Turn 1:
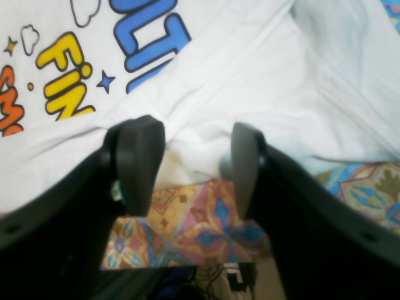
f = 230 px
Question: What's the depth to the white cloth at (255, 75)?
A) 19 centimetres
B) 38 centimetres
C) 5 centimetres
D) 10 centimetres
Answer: A

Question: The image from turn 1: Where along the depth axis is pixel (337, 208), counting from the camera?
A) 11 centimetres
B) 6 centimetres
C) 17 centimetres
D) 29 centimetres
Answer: B

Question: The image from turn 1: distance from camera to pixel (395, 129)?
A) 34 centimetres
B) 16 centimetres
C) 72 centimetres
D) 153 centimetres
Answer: B

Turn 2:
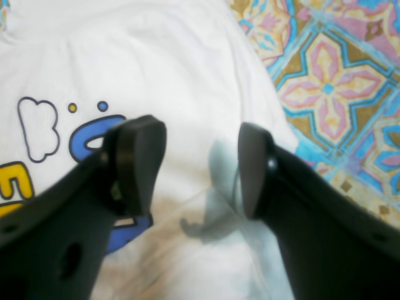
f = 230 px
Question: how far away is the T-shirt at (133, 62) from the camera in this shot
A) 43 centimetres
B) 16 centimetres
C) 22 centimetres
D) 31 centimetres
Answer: C

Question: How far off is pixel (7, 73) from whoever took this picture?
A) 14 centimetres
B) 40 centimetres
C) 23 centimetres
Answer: C

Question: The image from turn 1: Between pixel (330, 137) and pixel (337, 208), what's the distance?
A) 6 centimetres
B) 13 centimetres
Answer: B

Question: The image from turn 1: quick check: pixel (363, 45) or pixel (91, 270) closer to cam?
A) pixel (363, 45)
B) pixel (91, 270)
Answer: B

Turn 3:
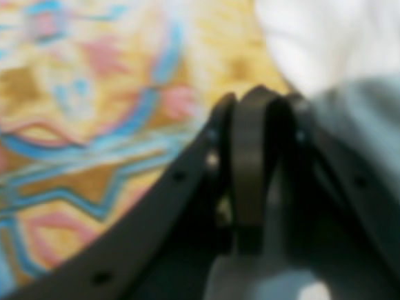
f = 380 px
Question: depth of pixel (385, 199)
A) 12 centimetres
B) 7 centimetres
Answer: B

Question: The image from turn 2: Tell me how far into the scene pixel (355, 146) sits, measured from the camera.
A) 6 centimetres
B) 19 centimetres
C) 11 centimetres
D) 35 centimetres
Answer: B

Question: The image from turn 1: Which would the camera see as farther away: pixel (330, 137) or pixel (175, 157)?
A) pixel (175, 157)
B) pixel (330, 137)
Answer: A

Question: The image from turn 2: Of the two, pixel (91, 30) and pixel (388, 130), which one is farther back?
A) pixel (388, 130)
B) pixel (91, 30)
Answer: B

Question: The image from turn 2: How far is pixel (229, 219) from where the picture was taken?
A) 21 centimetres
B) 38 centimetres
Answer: A

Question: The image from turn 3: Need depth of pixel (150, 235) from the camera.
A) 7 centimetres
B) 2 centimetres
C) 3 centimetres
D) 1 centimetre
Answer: A

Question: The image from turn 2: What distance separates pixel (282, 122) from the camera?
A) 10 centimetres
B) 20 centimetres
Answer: B

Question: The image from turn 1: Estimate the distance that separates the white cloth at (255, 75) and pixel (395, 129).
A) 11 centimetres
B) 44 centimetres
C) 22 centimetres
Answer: A

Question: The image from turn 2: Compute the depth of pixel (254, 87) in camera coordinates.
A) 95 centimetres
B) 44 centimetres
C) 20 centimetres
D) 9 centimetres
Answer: C

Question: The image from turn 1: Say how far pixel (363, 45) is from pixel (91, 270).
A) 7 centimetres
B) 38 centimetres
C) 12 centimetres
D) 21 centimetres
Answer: D

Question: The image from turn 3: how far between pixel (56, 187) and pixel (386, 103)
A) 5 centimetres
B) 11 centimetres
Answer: B

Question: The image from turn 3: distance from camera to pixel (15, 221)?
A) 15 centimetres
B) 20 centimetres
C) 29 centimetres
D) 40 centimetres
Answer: A

